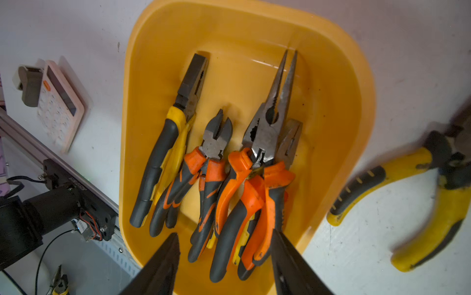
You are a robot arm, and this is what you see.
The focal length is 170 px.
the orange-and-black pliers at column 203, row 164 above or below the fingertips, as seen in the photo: above
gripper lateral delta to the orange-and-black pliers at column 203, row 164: left by 29 mm
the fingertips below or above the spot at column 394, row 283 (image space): above
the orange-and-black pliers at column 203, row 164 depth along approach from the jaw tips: 87 mm
